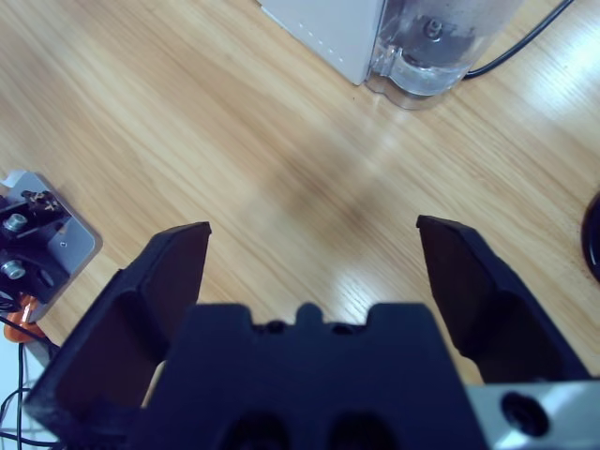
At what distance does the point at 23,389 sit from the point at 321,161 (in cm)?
37.1

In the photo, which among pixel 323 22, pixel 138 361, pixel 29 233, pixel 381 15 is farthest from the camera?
pixel 29 233

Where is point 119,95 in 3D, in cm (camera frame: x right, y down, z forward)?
(-18.7, -14.3, 27.4)

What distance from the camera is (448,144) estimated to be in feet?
0.83

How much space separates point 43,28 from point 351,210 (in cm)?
38.6

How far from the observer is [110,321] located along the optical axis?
66 millimetres

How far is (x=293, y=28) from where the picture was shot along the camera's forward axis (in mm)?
254

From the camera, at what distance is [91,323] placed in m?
0.06

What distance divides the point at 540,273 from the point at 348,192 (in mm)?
183

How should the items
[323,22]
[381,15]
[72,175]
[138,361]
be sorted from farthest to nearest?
[72,175] → [323,22] → [381,15] → [138,361]

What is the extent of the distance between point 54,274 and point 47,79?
0.672 feet

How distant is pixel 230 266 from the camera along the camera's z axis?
260 millimetres

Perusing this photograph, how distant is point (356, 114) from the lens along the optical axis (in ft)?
0.85

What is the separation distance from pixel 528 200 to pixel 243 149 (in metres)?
0.26

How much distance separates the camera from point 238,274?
0.849 feet

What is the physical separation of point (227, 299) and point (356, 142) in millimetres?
189

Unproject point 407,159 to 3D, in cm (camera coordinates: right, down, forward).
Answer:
(9.1, -7.2, 25.4)

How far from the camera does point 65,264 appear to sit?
26.0 centimetres

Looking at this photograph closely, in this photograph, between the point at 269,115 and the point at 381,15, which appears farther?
the point at 269,115

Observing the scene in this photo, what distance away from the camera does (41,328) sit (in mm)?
267

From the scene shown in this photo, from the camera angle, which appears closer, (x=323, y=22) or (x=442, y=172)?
(x=323, y=22)

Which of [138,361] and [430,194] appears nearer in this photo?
[138,361]

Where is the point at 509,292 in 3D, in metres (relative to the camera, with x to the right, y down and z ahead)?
(0.052, 0.014, 0.071)
